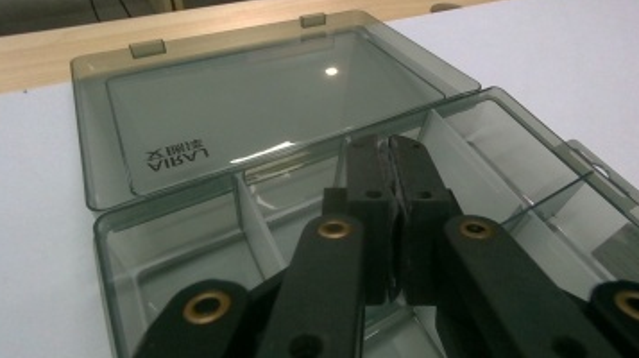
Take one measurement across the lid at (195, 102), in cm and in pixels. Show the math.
Physical size ≈ 20.5 cm
Edges: (79, 137), (408, 40)
Apparent size = sqrt((408 - 79)^2 + (137 - 40)^2) = 343 px
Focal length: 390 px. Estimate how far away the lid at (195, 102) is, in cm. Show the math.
Distance from the camera = focal length * physical size / apparent size = 390 * 20.5 / 343 = 23.3 cm
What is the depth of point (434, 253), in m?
0.08
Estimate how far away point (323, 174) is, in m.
0.19
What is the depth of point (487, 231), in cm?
7.1
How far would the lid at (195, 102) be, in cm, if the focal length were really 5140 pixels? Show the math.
Distance from the camera = focal length * physical size / apparent size = 5140 * 20.5 / 343 = 307.2 cm
